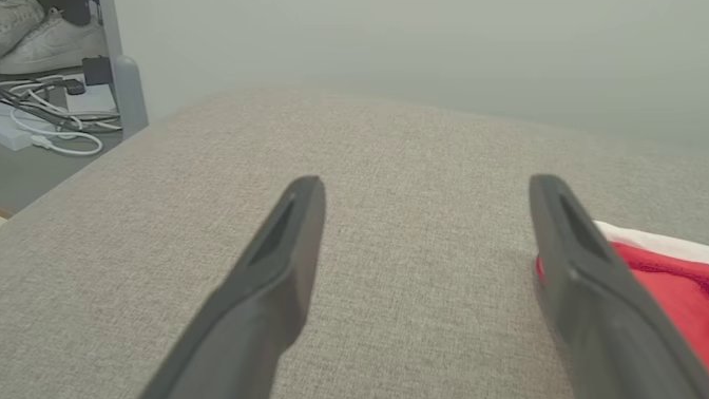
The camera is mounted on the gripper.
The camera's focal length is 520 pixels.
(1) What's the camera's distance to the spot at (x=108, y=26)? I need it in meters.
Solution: 0.92 m
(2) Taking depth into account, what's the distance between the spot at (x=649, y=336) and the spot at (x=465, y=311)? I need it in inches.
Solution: 8 in
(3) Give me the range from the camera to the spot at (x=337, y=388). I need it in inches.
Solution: 9 in
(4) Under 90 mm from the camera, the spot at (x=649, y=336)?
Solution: yes
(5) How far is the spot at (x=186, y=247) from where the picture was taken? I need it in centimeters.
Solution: 31 cm
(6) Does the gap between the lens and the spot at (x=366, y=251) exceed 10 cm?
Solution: yes
